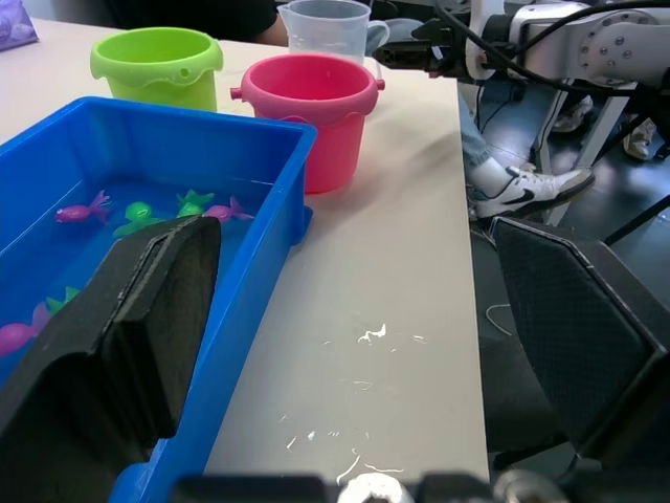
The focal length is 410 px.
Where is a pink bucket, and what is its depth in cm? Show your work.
Location: (331, 89)
Edges: (281, 56), (358, 154)
Apparent size = √((358 - 281)² + (154 - 56)²) = 125 px
Real size ≈ 11.5 cm
Distance = focal length · real size / apparent size = 410 · 11.5 / 125 = 37.7 cm
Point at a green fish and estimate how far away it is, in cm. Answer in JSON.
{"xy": [194, 198], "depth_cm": 33.3}
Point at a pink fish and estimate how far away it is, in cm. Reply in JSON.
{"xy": [77, 214], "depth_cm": 30.2}
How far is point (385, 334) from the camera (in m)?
0.26
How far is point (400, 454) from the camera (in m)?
0.20
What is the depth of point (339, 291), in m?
0.29
